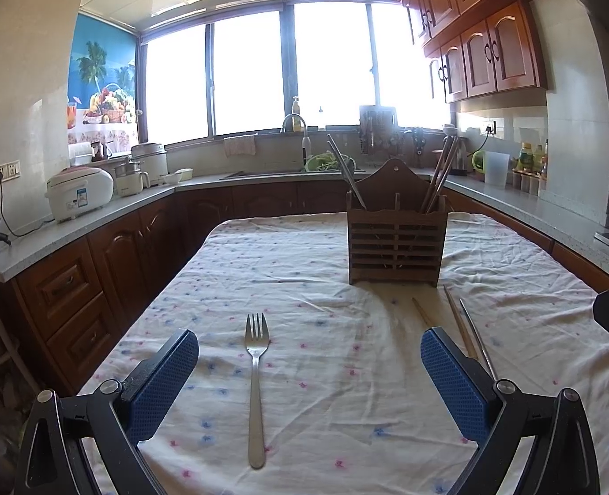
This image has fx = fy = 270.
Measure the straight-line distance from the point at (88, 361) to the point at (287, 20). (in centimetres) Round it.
Estimated: 253 cm.
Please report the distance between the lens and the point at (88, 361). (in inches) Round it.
It's roughly 28 in from the lens.
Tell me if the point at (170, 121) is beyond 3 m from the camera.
No.
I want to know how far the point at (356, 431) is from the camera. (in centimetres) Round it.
Estimated at 18 cm.
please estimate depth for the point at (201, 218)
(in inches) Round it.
Estimated at 58 in.
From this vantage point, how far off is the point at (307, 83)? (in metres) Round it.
It's about 1.84 m away.
